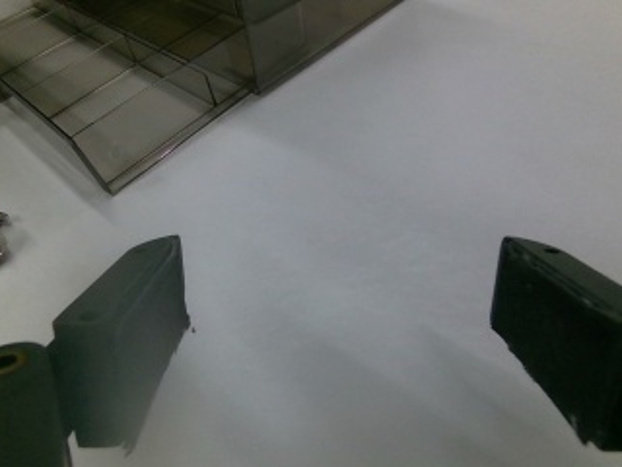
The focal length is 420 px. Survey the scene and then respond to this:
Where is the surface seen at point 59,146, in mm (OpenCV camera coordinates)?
(-121, -42, 199)

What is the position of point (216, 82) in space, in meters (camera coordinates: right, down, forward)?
(-0.044, -0.071, 0.197)

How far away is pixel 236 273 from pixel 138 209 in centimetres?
5.6

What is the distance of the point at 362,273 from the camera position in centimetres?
14.2

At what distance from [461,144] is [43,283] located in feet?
0.561

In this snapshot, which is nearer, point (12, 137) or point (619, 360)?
point (619, 360)

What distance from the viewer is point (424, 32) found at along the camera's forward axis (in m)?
0.235

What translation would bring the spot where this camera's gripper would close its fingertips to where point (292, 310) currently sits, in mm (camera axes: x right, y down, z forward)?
(-12, 18, 23)

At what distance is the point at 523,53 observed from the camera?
21.4 cm

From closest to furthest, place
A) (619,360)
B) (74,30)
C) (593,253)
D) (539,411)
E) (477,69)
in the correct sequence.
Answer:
(619,360) → (539,411) → (593,253) → (477,69) → (74,30)

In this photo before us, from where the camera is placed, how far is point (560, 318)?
0.238 feet

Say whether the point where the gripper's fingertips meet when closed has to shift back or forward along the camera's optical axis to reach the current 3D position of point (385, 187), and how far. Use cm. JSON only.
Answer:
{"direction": "forward", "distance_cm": 5.2}

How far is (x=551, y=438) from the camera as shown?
10.7 centimetres

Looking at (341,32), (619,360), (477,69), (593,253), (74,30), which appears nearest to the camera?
(619,360)

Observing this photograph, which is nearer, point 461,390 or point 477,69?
point 461,390

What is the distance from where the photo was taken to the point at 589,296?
0.068 meters

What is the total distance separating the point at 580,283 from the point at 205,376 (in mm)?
99

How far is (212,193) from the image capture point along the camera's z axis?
172 mm

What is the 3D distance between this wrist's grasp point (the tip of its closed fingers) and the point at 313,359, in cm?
3.3

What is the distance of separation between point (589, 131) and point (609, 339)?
14.4cm

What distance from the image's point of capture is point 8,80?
244mm

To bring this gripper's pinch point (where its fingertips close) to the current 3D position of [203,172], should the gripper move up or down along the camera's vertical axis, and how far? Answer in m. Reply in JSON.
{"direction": "up", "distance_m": 0.033}

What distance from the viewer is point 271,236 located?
0.155m

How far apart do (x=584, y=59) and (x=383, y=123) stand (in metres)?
0.107

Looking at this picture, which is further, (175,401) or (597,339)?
(175,401)

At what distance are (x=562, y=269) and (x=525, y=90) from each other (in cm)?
14.9

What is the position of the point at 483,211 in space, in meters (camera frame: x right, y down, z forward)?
(0.062, -0.008, 0.154)
